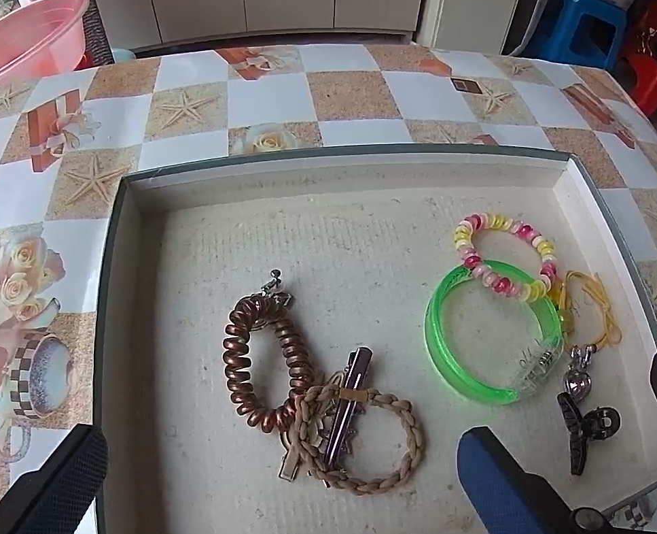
Q1. Looking at this photo, what's the depth of the surface at (119, 9)? (Unit: cm) Digits only.
A1. 104.2

Q2. Need depth of the surface at (289, 1) from the camera. (Unit: cm) Digits only.
A2. 116.0

Q3. How far away does the surface at (493, 141) sit from the point where this was shot? (Unit: cm) Digits only.
A3. 29.5

